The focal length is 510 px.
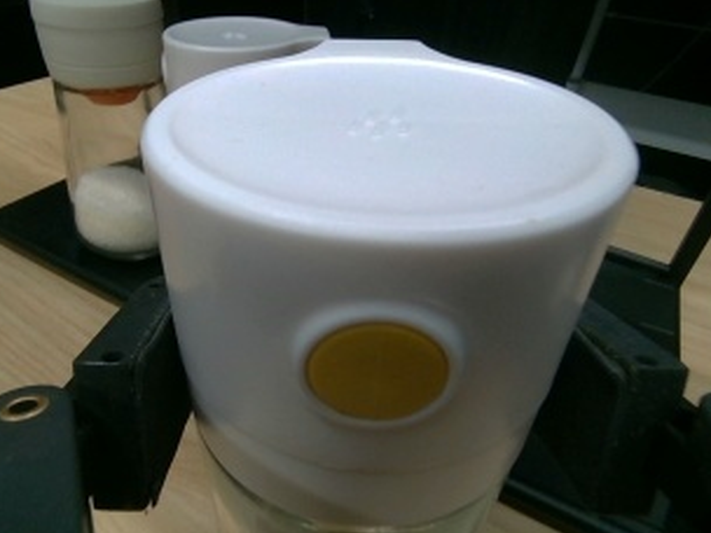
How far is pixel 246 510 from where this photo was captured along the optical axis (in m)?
0.071

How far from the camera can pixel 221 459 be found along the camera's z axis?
0.068 m

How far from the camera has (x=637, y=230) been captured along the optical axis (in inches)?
15.53

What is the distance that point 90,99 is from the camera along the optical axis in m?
0.225

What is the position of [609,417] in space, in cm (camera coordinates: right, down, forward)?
(3.3, 2.0, 6.9)

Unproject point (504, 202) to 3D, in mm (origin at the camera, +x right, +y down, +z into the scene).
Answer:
(13, -6, 45)

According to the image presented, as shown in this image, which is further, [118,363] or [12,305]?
[12,305]

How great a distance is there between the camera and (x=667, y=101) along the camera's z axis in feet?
5.406

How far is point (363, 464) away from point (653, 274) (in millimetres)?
320

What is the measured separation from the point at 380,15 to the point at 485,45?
22.36 inches

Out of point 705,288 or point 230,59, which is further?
point 705,288

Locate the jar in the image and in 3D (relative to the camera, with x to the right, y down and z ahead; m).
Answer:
(387, 223), at (0.002, -0.003, 0.041)

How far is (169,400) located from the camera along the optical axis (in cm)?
7.4

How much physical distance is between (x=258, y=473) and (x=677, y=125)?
1.913 m

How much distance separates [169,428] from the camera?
0.074m

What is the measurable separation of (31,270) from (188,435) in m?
0.158

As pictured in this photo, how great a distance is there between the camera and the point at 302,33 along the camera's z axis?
0.210m
